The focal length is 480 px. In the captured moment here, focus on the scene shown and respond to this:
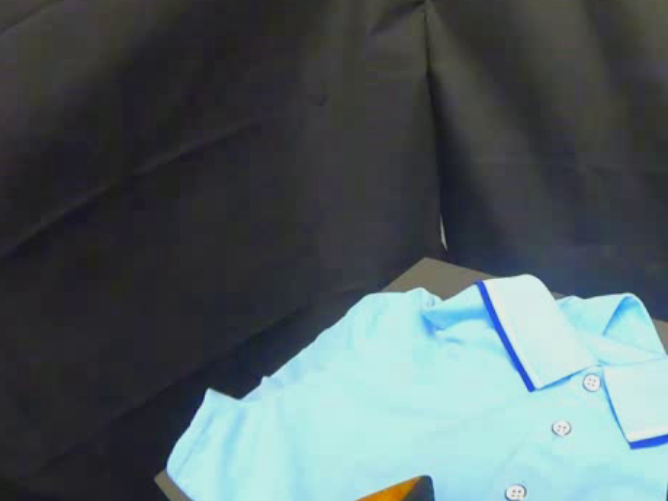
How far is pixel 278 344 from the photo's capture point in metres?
0.81

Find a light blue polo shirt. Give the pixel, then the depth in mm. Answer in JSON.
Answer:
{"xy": [530, 482], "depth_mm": 172}

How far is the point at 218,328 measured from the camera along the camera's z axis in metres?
0.76

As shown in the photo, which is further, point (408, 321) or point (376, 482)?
point (408, 321)

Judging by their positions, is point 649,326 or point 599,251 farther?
point 599,251

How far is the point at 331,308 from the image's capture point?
0.84 m

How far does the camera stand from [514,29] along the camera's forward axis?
26.71 inches

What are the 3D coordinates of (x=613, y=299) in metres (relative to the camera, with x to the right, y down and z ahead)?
(0.185, 0.037, 0.275)

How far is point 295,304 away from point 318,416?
1.803 feet

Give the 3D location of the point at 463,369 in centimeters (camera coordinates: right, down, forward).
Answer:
(7.4, 8.0, 26.3)

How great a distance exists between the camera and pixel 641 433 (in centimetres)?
17.1

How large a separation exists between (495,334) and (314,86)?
1.927ft

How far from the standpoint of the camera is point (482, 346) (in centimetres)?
27.0

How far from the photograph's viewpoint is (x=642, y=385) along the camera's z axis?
186 millimetres

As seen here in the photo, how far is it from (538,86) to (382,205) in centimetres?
35.0

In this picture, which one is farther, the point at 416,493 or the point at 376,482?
the point at 376,482

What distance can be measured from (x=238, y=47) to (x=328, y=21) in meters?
0.15

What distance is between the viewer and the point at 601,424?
187mm
